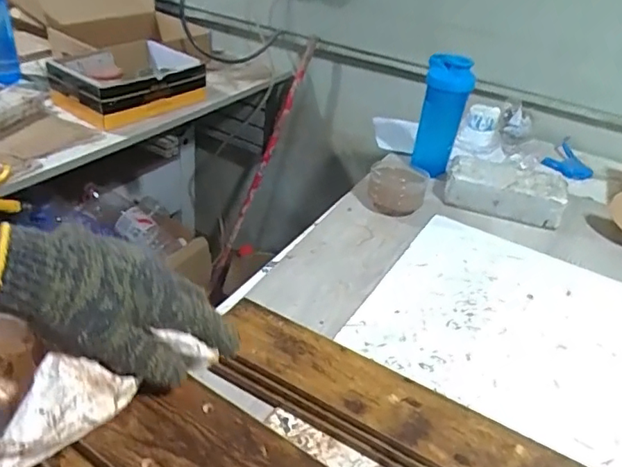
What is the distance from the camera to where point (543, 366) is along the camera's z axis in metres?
0.69

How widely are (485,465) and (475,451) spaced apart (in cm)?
1.6

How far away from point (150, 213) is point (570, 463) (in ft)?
4.46

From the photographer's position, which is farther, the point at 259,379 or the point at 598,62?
the point at 598,62

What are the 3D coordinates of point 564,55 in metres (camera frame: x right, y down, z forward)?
(0.704, -0.493, 1.551)

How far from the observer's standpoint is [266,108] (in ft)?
5.31

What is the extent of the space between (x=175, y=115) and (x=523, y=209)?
2.805ft

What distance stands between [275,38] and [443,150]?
0.67 metres

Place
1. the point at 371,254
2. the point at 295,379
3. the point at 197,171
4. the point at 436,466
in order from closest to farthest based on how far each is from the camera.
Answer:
the point at 436,466 < the point at 295,379 < the point at 371,254 < the point at 197,171

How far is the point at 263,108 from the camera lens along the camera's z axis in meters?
1.61

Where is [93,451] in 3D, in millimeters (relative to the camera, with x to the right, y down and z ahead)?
(-137, 137, 328)

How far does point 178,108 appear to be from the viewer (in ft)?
4.44

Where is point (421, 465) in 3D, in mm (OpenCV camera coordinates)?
(108, 226, 519)

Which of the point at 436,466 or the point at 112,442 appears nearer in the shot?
the point at 112,442

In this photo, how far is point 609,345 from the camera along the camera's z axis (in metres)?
0.76

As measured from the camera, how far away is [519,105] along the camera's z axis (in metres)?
1.30

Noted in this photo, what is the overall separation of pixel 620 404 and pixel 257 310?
0.46 metres

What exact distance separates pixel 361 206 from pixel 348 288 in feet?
0.77

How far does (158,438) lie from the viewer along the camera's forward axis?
13.41 inches

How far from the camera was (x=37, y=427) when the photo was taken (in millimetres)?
311

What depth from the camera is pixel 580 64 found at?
1554 millimetres

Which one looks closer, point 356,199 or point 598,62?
point 356,199

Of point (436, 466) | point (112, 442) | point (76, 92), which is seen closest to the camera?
point (112, 442)
